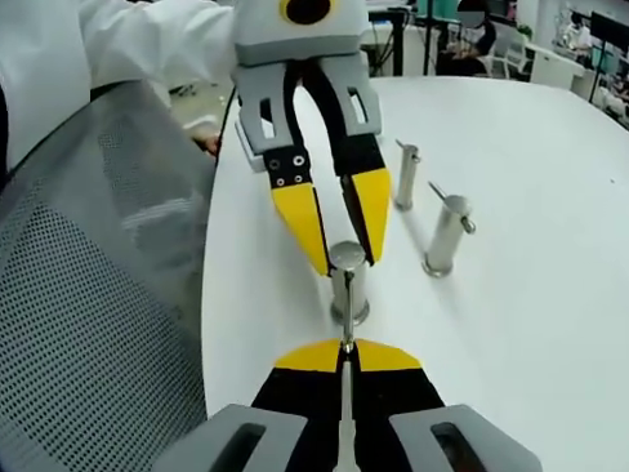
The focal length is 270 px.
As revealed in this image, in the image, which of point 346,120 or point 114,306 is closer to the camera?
point 346,120

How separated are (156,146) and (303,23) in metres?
0.238

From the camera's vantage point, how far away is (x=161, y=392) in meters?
0.149

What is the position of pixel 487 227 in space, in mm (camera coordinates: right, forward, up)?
(161, 217, 6)

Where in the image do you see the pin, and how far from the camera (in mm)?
[348, 290], 135 mm

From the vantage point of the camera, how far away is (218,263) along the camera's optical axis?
0.227m

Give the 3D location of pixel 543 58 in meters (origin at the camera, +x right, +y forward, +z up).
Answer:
(2.600, 1.765, 2.013)

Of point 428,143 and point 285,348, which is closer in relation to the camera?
point 285,348

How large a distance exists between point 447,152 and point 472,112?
180 mm

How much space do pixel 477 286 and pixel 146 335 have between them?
258 mm

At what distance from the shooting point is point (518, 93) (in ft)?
1.600

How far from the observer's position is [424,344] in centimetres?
15.9

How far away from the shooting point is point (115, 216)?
0.202 meters

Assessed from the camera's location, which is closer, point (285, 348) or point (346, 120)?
point (346, 120)

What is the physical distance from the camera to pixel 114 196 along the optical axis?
206mm

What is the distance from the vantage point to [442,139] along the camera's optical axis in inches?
12.91

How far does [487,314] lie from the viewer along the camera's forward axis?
16.3 centimetres

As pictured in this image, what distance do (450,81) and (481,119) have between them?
23.2 centimetres
